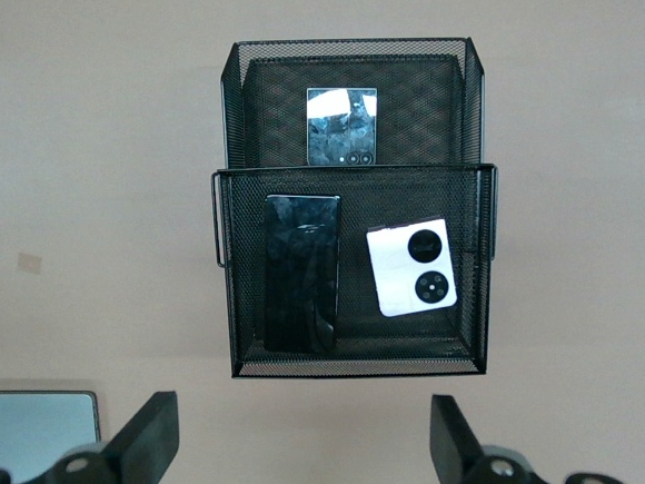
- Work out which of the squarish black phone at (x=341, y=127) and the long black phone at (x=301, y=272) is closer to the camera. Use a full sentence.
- Weighing the squarish black phone at (x=341, y=127) against the long black phone at (x=301, y=272) for camera distance, the nearer is the long black phone.
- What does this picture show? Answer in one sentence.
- A robot gripper's view looks down on a black mesh tray with two sections holding phones, set on a pale surface, with part of another device at the lower left.
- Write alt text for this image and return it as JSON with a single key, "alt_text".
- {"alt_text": "Black wire mesh trays containing dark and white phones on a beige surface, with two dark gripper fingers at the bottom edge."}
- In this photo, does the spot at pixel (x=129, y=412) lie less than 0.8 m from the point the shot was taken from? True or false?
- True.
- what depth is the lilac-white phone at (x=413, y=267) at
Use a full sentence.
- The camera is separated from the lilac-white phone at (x=413, y=267) by 0.402 m.
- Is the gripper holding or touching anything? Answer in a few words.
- No, it's empty.
